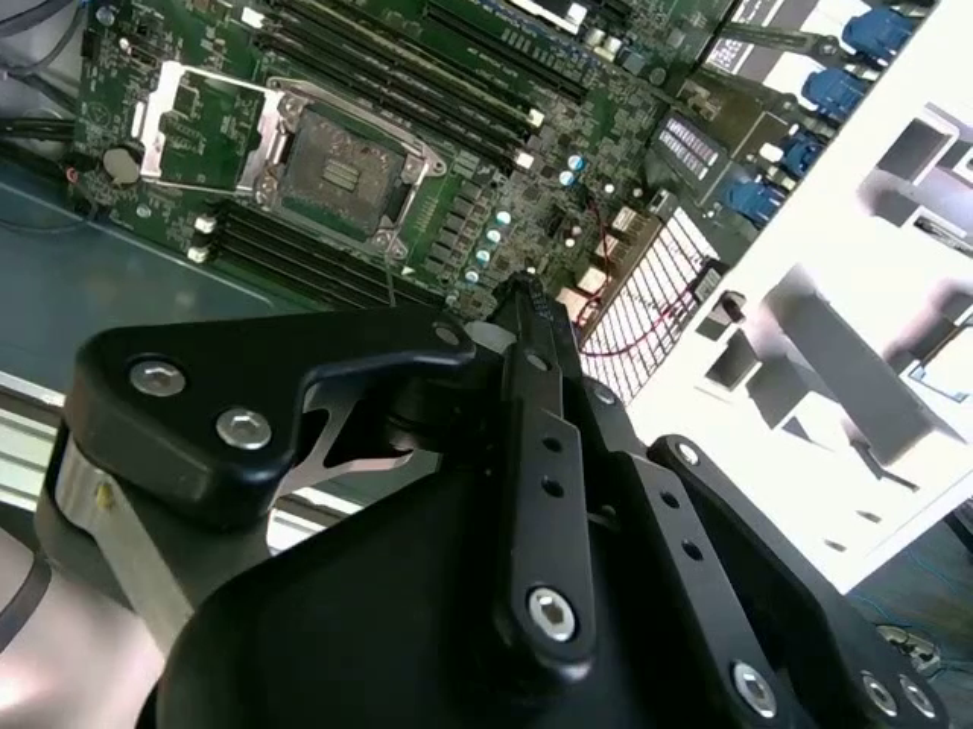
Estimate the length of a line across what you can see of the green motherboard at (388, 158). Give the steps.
Actual size ≈ 32.2 cm
Edge pixels: (72, 158), (645, 158)
Apparent size = 645 - 72 = 573 px
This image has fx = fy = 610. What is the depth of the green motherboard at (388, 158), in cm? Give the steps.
Depth = focal length × actual size / apparent size = 610 × 32.2 / 573 = 34.3 cm
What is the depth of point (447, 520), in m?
0.081
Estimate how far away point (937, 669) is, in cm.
191.5
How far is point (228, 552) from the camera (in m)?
0.073
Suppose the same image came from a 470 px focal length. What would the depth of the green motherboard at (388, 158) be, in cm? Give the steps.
Depth = focal length × actual size / apparent size = 470 × 32.2 / 573 = 26.4 cm
